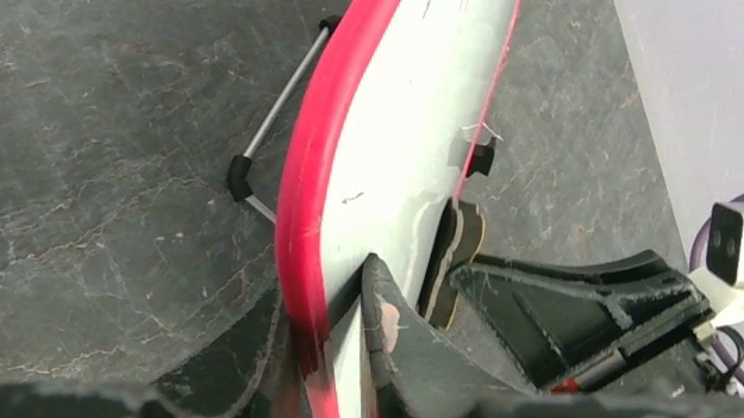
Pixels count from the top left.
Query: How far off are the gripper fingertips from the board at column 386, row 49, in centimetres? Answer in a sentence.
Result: Distance from the claw tips to the board at column 386, row 49 is estimated at 6 centimetres.
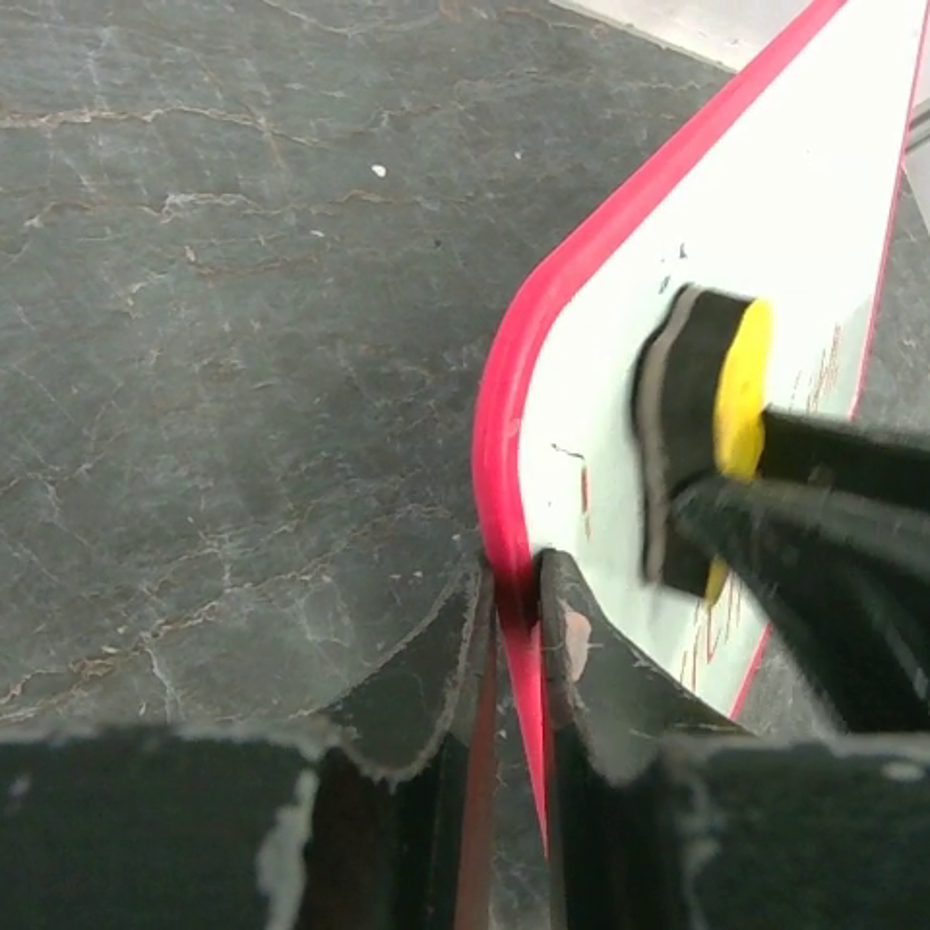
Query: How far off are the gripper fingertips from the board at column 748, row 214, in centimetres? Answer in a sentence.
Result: Distance from the claw tips to the board at column 748, row 214 is estimated at 10 centimetres.
